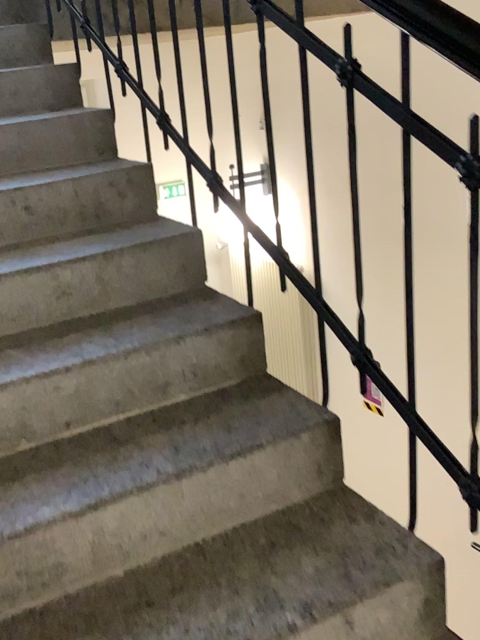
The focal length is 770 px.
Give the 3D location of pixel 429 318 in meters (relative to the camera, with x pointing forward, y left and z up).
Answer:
(4.33, -1.05, 0.01)

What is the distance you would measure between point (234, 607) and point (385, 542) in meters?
0.30

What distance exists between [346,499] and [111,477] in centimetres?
48

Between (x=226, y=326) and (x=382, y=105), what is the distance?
68 centimetres

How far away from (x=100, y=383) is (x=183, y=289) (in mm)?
457

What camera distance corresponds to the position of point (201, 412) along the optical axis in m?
1.70

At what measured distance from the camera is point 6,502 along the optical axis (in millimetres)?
1393

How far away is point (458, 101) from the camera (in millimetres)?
3784

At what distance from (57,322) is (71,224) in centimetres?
36

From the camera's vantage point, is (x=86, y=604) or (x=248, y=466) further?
(x=248, y=466)

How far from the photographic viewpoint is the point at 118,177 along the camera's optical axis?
2182 mm

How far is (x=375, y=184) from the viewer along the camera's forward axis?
4570 mm

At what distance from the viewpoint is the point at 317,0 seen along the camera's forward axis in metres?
3.92

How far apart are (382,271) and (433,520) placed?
1.48 metres

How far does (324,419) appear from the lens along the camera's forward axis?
1612 mm

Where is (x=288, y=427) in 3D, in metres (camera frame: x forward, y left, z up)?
(1.58, -0.10, -0.22)

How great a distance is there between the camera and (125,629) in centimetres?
128

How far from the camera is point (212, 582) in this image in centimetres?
137

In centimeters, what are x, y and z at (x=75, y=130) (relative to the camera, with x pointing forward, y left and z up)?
(240, 52, 60)
